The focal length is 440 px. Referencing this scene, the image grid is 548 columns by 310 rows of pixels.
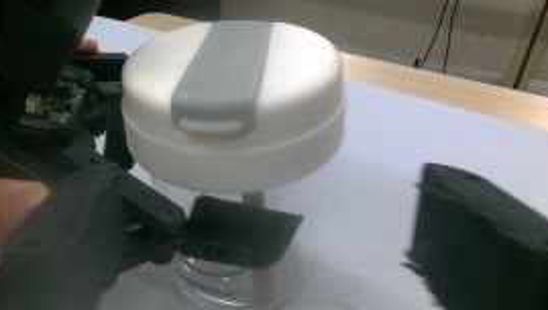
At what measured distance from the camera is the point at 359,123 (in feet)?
1.12

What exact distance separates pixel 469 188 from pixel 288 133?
0.187ft

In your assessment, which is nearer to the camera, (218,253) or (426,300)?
(218,253)

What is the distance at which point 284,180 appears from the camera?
0.466 feet

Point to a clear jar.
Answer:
(245,278)

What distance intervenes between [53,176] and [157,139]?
0.03 metres

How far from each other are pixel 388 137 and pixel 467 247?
0.25 meters

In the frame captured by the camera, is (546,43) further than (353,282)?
Yes

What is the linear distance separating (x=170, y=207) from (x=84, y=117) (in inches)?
2.11

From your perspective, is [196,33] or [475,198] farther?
[196,33]

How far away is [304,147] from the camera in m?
0.14

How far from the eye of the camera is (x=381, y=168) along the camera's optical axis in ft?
0.97

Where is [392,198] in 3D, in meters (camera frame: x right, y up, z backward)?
(0.070, -0.026, -0.272)

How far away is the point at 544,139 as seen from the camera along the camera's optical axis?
1.074 ft

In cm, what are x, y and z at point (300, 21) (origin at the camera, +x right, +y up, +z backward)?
(9.1, 47.4, -159.8)

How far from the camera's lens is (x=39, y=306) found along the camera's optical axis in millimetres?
62

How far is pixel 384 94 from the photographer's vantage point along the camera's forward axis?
378 mm

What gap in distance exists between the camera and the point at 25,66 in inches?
5.15
